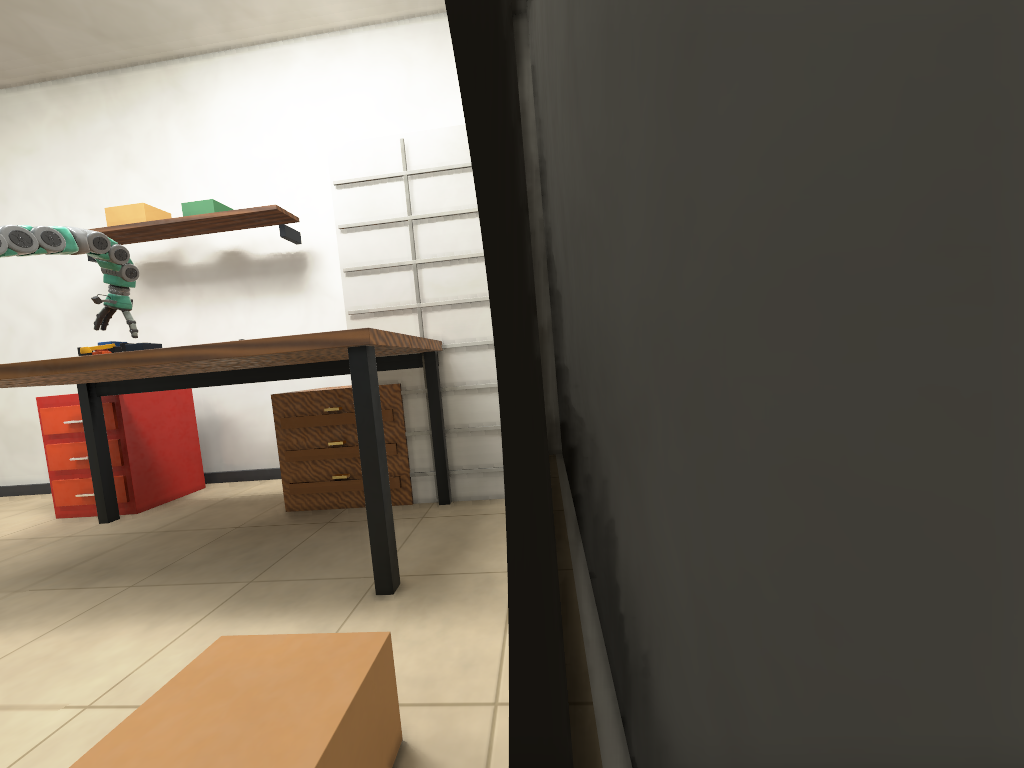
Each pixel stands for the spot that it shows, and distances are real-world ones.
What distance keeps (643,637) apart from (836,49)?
542 mm

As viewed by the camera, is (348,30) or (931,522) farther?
(348,30)

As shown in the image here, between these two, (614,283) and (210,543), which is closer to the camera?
(614,283)

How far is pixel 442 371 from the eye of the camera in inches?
74.44

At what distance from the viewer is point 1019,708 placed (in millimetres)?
80

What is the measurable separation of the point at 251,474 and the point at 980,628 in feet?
11.068

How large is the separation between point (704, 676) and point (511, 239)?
0.342m

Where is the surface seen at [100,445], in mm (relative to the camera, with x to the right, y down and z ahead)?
(-2325, 347, 2057)

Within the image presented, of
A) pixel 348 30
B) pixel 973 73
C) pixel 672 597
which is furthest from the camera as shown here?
pixel 348 30

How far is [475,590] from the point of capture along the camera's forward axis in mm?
1155

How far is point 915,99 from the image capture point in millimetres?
90

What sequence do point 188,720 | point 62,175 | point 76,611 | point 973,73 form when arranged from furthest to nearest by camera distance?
point 62,175
point 76,611
point 188,720
point 973,73

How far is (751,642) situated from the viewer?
0.191 meters

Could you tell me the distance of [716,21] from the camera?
0.577 ft

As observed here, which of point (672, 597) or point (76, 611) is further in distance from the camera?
point (76, 611)

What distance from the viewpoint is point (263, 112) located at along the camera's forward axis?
2.607 metres

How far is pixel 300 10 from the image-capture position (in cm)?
236.5

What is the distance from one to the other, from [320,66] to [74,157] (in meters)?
2.032

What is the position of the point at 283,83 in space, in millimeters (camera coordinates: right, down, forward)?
(-1620, -2130, 2581)

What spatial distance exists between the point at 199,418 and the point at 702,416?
3619 mm

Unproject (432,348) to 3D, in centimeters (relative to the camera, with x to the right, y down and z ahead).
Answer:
(-37.3, -16.7, 170.8)

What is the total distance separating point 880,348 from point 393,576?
133.9cm

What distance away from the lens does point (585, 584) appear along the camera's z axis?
1.136 metres
